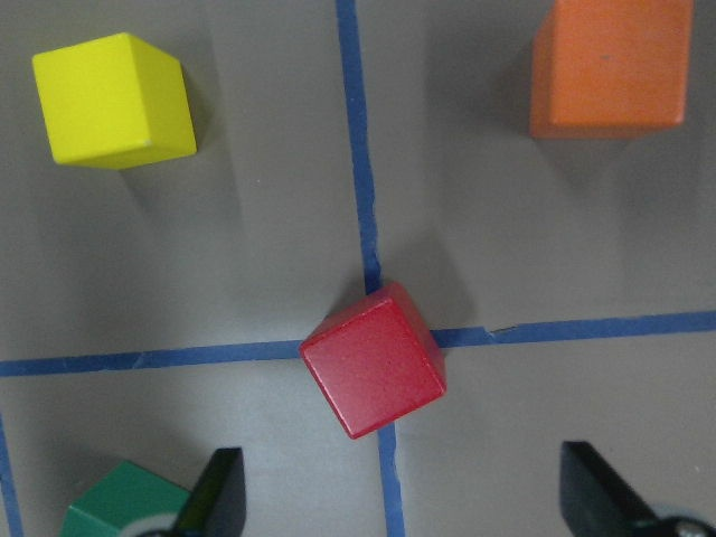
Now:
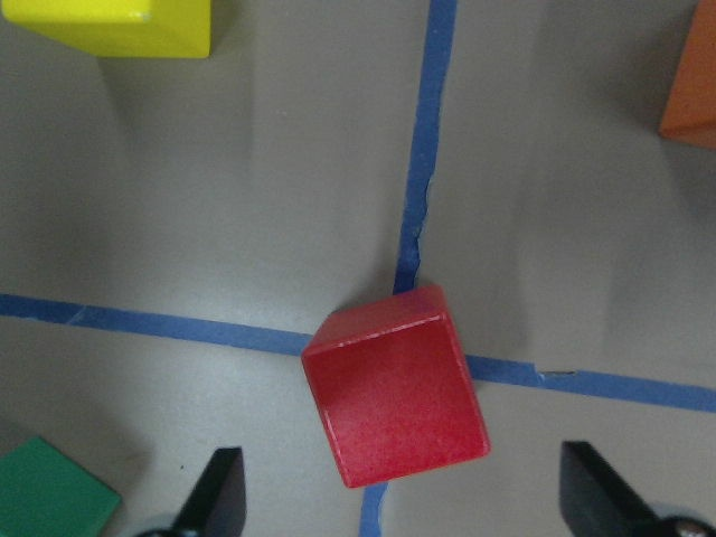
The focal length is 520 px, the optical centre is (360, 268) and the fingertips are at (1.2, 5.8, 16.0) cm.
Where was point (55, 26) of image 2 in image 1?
[89, 159]
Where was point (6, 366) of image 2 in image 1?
[93, 411]
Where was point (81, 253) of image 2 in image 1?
[132, 313]
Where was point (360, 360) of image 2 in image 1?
[340, 345]
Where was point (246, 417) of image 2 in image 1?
[278, 413]
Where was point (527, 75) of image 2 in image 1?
[425, 115]
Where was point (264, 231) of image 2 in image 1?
[262, 268]
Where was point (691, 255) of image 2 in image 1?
[580, 220]
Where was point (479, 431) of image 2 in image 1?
[434, 377]
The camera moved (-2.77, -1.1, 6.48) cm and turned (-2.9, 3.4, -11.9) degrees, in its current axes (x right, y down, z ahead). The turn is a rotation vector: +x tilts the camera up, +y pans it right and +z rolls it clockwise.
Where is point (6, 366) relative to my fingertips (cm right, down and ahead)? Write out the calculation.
Match in image 1: (93, 411)
Lens distortion: small
Without the rotation = (93, 411) rotated by (2.9, -3.4, 11.9) degrees = (34, 325)
Shift in y = 325 - 366 = -41 px
Pixels from centre = 325 - 268 = 57 px
Depth = (focal length · move down - pixels from centre · move ahead) / shift = (520 · (-1.1) - 57 · 6.48) / (-41) = (-572 - 369.36) / (-41) = -941.36 / (-41) = 23.0 cm
Right of the camera = (x - centre x) · depth / focal length = (6 - 360) · 23.0 / 520 = -15.7 cm
Down from the camera = (y - centre y) · depth / focal length = (366 - 268) · 23.0 / 520 = 4.3 cm
From the fingertips = (right, down, depth) - fingertips = (-15.7, 4.3, 23.0) - (1.2, 5.8, 16.0) = (-16.9, -1.5, 7.0) cm
Between the fingers? no
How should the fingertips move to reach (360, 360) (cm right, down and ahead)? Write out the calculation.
Match in image 1: (340, 345)
Lens distortion: small
Without the rotation = (340, 345) rotated by (2.9, -3.4, 11.9) degrees = (297, 310)
Shift in x = 297 - 360 = -63 px
Pixels from centre = 297 - 360 = -63 px
Depth = (focal length · move right - pixels from centre · move ahead) / shift = (520 · (-2.77) - (-63) · 6.48) / (-63) = (-1440.4 - (-408.24)) / (-63) = -1032.16 / (-63) = 16.4 cm
Right of the camera = (x - centre x) · depth / focal length = (360 - 360) · 16.4 / 520 = 0.0 cm
Down from the camera = (y - centre y) · depth / focal length = (360 - 268) · 16.4 / 520 = 2.9 cm
From the fingertips = (right, down, depth) - fingertips = (0.0, 2.9, 16.4) - (1.2, 5.8, 16.0) = (-1.2, -2.9, 0.4) cm
Between the fingers? no
